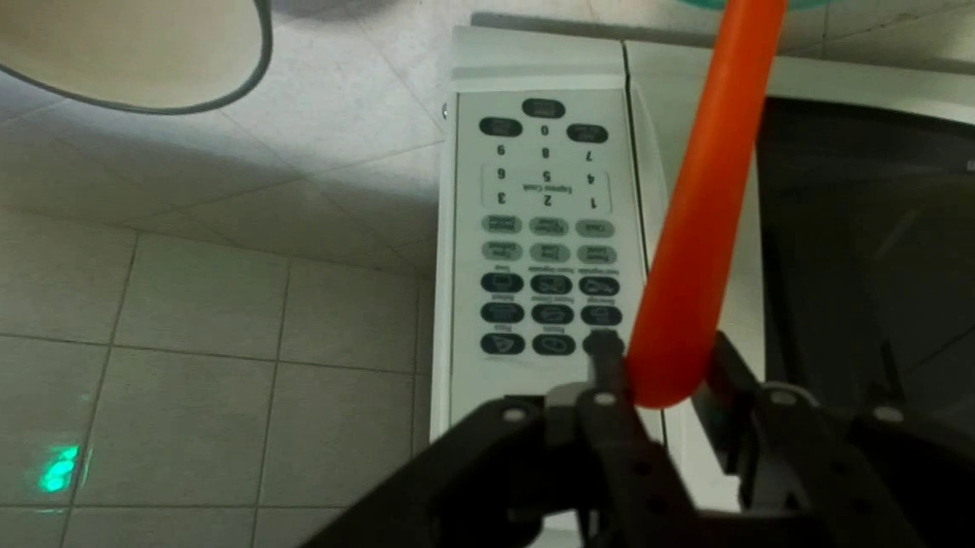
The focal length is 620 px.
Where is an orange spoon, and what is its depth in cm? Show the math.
Location: (690, 270)
Opposite edges: (673, 192), (740, 209)
Size in the image = sqrt((740 - 673)^2 + (209 - 192)^2) = 69 px
Physical size: about 1.7 cm
Depth = focal length * physical size / size in the image = 620 * 1.7 / 69 = 15.3 cm
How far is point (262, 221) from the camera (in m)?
0.475
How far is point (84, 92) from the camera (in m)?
0.208
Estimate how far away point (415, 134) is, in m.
0.383
